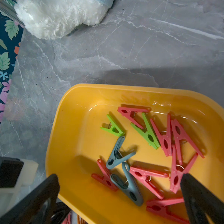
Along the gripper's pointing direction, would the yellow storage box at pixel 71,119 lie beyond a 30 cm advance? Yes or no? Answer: no
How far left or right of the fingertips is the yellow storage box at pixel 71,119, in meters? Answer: left: 0.088 m
